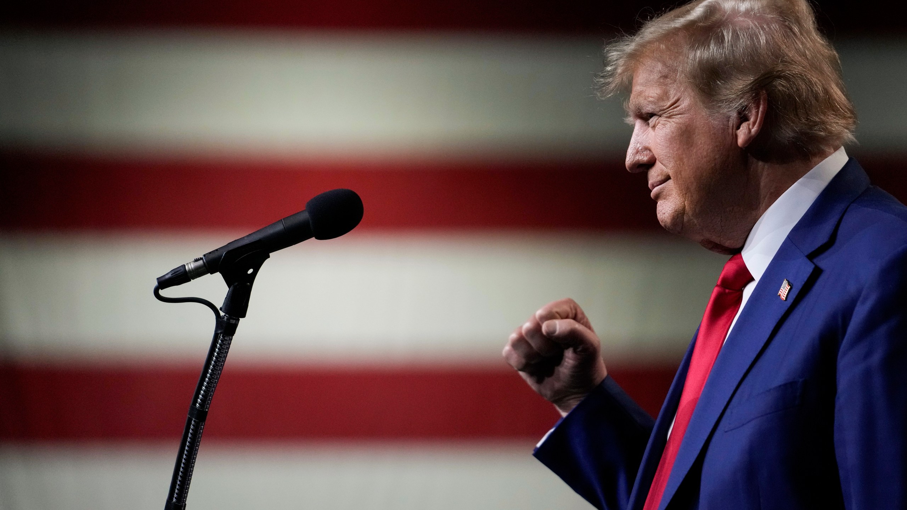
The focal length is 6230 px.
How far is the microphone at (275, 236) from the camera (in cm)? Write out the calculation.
Edges: (157, 278), (363, 209)
Actual span across the view ~ 21.0 cm
Apparent span = sqrt((363 - 157)**2 + (278 - 209)**2) = 217 px
Depth = focal length * actual span / apparent span = 6230 * 21.0 / 217 = 602.9 cm
